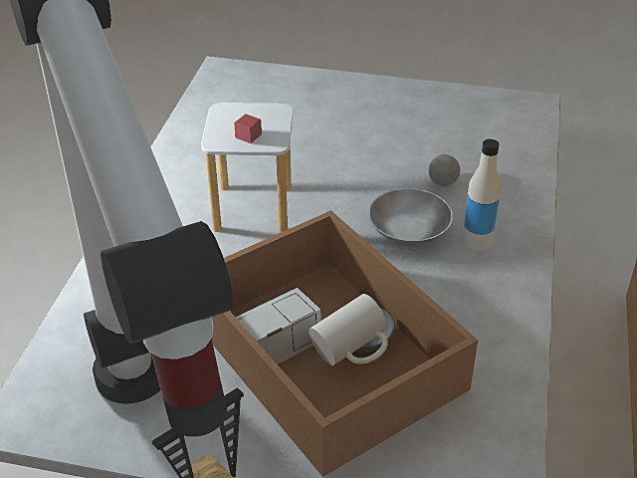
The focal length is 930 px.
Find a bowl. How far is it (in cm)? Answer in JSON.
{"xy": [410, 216], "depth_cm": 189.1}
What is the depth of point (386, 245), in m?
1.830
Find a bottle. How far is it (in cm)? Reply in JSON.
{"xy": [483, 200], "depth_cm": 173.8}
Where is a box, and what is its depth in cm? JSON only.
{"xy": [283, 325], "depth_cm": 155.2}
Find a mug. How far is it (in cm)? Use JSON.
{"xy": [350, 332], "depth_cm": 151.5}
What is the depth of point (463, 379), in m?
1.516
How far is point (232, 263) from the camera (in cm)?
162.5
